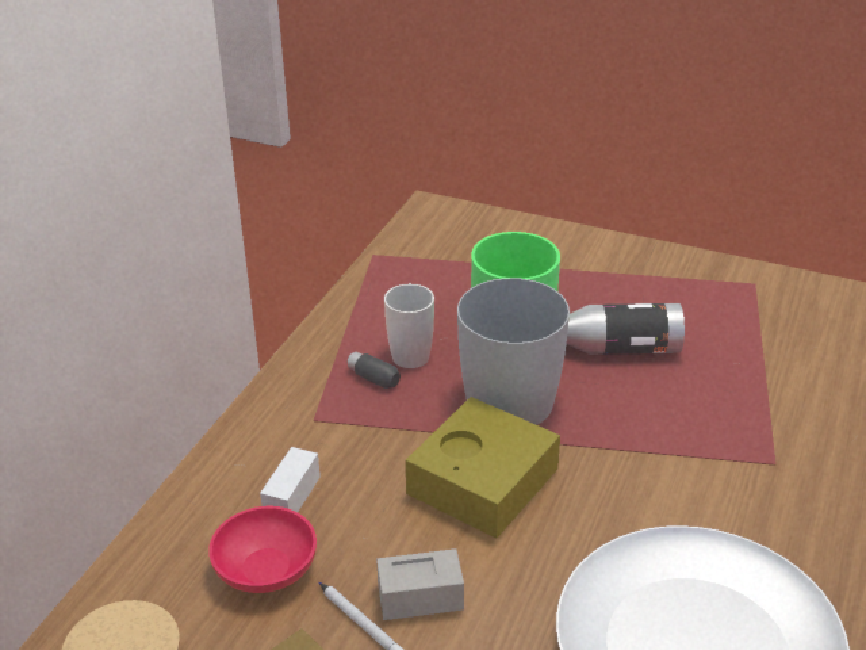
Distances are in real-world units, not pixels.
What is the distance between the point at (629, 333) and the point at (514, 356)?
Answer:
about 16.9 cm
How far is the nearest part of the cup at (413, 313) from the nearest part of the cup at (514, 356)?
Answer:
about 4.5 cm
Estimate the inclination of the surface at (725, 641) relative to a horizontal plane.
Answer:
about 0 deg
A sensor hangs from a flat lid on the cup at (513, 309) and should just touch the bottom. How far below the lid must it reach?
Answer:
about 9.9 cm
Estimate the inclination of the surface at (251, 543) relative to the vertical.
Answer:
about 60 deg
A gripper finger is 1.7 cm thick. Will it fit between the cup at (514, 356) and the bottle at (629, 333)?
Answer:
yes
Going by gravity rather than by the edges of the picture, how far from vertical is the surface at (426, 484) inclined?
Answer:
about 0 deg
